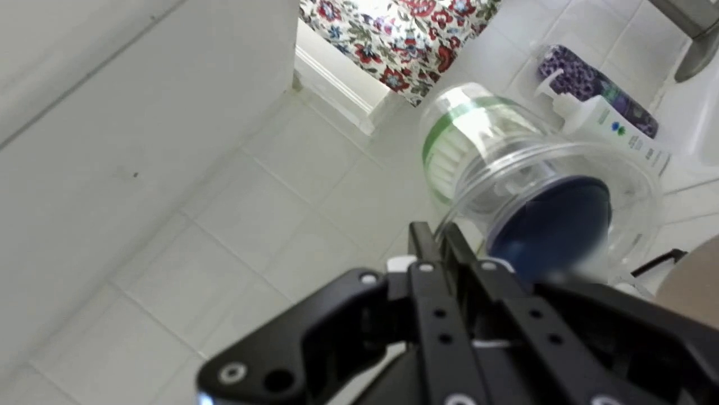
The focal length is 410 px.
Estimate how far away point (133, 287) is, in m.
0.483
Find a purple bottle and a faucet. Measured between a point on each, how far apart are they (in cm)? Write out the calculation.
Purple bottle: at (582, 82), depth ≈ 66.4 cm
Faucet: at (692, 17), depth ≈ 75.0 cm
Gap in the image plane ≈ 28.5 cm
Depth gap = 75.0 - 66.4 = 8.6 cm
Distance = sqrt(gap in the image plane^2 + depth gap^2) = sqrt(28.5^2 + 8.6^2) = 29.8 cm
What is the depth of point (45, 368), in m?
0.444
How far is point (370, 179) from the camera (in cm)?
58.7
